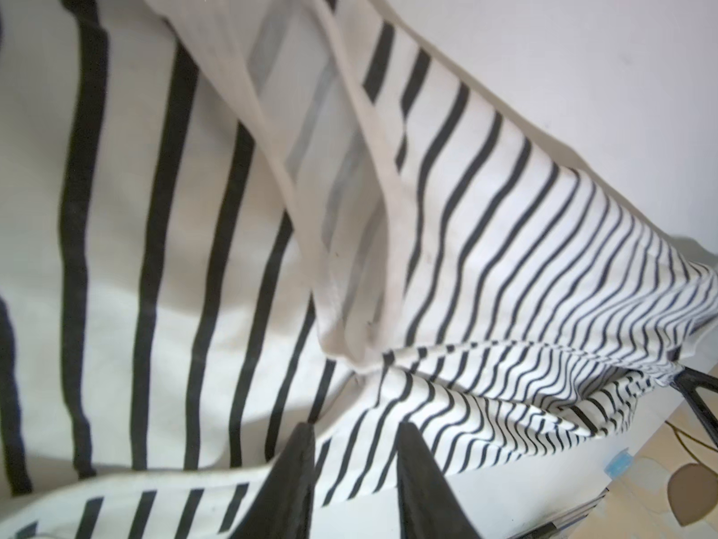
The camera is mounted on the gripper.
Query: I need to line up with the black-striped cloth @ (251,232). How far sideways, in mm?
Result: Left 36 millimeters.
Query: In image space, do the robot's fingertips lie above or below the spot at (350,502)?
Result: Above.
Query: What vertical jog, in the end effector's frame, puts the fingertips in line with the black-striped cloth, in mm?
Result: Up 52 millimeters.
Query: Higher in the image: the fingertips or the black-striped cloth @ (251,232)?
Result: The black-striped cloth @ (251,232).
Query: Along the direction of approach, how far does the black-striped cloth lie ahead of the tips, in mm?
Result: 34 millimeters.
